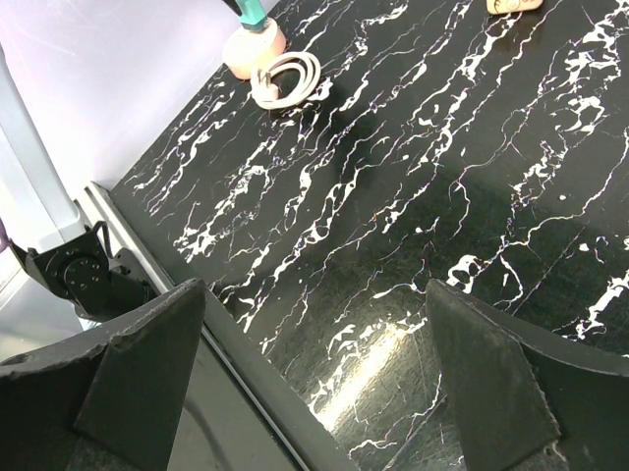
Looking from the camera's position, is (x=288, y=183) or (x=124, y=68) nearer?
(x=288, y=183)

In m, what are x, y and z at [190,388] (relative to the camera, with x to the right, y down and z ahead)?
(-0.138, 0.160, 0.411)

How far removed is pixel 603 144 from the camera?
0.33 m

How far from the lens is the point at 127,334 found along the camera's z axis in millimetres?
92

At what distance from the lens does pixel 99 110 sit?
2.068 ft

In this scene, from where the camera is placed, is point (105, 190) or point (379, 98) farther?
point (105, 190)

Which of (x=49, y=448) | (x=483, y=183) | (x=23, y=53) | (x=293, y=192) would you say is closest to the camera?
(x=49, y=448)

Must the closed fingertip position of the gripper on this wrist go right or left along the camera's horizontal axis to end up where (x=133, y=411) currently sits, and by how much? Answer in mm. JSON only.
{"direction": "left", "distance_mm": 43}

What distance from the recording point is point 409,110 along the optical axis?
17.37 inches

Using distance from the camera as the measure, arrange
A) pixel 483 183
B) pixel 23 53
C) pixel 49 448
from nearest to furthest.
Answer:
pixel 49 448 < pixel 483 183 < pixel 23 53

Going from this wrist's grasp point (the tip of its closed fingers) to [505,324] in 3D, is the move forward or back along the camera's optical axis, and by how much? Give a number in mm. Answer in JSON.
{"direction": "back", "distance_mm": 53}

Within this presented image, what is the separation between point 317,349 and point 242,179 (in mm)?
257

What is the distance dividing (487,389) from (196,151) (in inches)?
22.21

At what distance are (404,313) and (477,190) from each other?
0.14 m

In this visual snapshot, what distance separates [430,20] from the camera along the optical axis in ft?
1.60

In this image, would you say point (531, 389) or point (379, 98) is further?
point (379, 98)

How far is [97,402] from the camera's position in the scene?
0.256 ft

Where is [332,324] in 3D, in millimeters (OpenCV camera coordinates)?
(14, 82, 375)

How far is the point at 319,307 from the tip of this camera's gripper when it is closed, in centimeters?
24.4

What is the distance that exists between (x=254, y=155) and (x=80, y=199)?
0.37m

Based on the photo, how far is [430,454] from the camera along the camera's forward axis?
296 mm

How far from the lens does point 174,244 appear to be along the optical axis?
52.0 centimetres

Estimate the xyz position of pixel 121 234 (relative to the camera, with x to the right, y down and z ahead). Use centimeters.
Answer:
(-29.6, -0.8, 57.5)

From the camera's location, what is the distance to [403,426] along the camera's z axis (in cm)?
31.2

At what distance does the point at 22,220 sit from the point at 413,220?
37.2cm

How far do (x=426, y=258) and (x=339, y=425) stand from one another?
6.64 inches

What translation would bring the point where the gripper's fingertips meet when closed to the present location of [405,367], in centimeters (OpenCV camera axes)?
(7.7, 9.1, 18.1)
